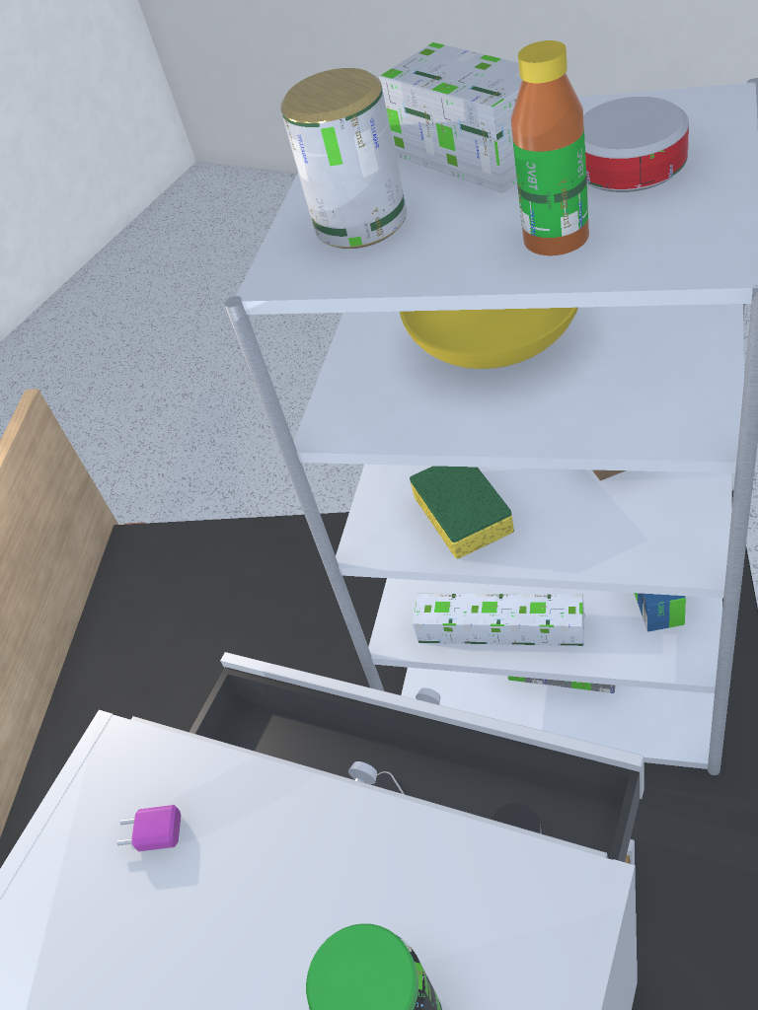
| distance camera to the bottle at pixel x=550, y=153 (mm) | 649 |
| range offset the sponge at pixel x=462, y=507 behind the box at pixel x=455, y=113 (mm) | 203 |
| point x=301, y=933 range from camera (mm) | 794 |
